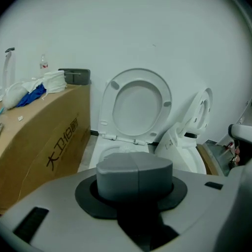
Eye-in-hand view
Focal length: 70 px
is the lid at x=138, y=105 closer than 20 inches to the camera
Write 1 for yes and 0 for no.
1
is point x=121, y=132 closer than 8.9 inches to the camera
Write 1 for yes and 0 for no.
0
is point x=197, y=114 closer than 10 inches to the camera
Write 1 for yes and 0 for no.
0
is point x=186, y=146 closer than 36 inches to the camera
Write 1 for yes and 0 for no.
1
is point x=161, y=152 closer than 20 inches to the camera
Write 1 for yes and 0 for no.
0
